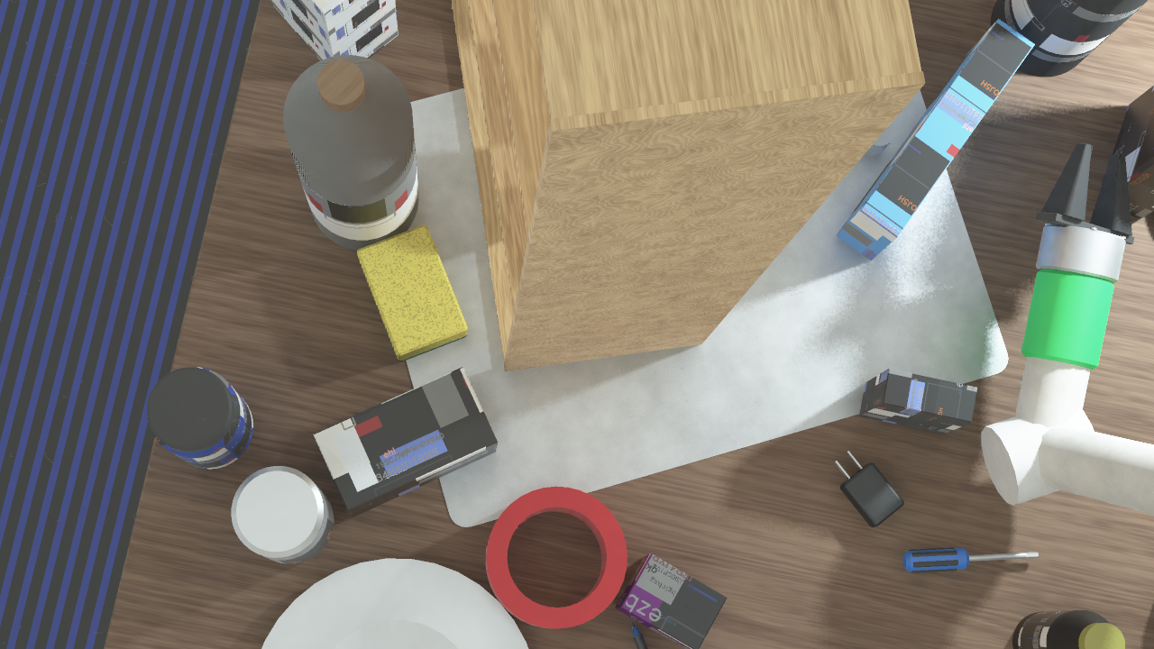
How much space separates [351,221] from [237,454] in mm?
207

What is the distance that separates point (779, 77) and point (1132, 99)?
851 millimetres

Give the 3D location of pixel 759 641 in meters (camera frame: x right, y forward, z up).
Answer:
(0.144, 1.427, -0.250)

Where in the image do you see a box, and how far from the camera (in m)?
(407, 442), 1.358 m

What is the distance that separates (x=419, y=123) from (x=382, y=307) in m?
0.165

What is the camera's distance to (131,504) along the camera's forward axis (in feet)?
7.654

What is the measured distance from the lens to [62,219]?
2.389m

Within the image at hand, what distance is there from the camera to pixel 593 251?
1024 millimetres

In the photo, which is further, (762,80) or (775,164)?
(775,164)

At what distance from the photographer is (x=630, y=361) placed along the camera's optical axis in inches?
57.37

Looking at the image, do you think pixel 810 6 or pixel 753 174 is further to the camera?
pixel 753 174

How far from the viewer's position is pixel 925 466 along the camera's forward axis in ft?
4.789

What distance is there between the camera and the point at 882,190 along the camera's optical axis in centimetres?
140.2

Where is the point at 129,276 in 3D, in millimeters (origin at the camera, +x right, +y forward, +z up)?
(-589, 2382, 63)

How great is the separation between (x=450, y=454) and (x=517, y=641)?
0.161m

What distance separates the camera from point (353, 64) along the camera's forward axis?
1162mm

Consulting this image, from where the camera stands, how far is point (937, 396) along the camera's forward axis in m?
1.385

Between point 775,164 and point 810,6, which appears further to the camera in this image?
point 775,164
